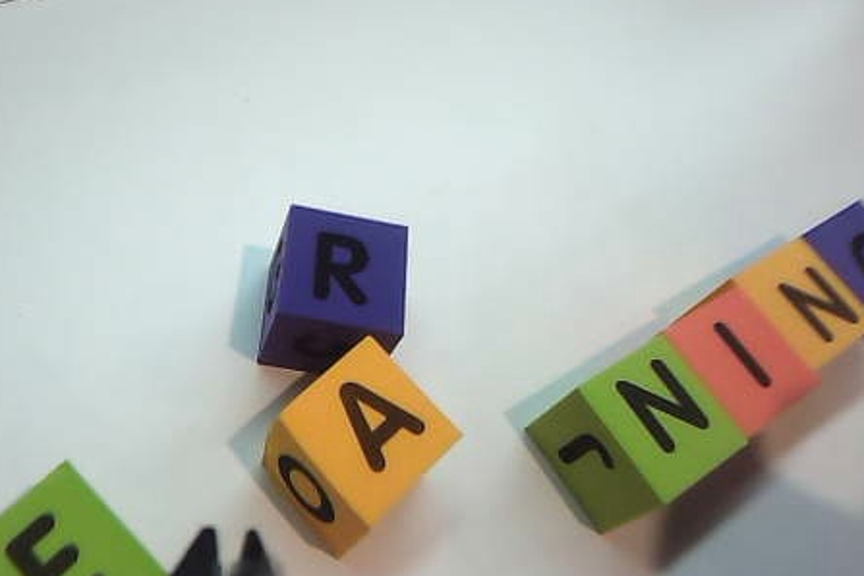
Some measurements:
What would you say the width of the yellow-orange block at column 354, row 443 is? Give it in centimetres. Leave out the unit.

6.4

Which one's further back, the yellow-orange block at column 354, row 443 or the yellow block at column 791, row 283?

yellow block

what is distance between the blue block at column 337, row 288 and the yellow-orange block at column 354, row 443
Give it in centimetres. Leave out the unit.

6.0

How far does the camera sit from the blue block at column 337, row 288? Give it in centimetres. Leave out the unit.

33.6

